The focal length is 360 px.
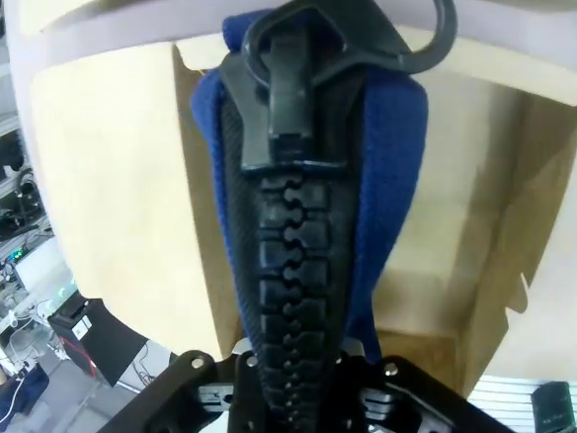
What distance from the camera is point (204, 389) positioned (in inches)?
3.84

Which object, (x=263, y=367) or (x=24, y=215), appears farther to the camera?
(x=24, y=215)

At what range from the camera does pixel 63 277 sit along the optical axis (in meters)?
1.890

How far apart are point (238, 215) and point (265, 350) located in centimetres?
3.2

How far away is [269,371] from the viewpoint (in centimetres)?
8.1

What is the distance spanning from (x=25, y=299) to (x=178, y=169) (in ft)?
7.051

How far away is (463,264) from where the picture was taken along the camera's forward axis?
24.8 cm

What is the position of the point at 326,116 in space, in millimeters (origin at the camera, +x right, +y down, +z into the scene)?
(8, -20, 70)

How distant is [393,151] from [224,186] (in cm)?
3.8

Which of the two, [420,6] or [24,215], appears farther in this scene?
[24,215]

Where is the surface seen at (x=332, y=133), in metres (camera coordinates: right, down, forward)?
(0.009, -0.016, 0.069)

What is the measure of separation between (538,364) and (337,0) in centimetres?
36.7

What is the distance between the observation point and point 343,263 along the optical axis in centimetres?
7.5

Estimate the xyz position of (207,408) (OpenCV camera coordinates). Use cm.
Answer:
(-2.5, 5.9, 9.7)

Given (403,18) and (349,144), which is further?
(403,18)

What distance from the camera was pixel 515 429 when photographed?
539 millimetres

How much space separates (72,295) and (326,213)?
2251 mm

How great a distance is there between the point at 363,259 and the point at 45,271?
89.28 inches

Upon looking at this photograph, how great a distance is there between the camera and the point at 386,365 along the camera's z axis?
3.81 inches

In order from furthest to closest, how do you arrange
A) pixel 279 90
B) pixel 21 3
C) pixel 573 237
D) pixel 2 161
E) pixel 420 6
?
pixel 2 161 > pixel 21 3 > pixel 573 237 > pixel 420 6 > pixel 279 90

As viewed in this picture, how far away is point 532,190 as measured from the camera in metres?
0.164

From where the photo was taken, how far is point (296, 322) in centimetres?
7.6

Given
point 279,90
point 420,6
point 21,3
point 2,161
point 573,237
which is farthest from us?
point 2,161
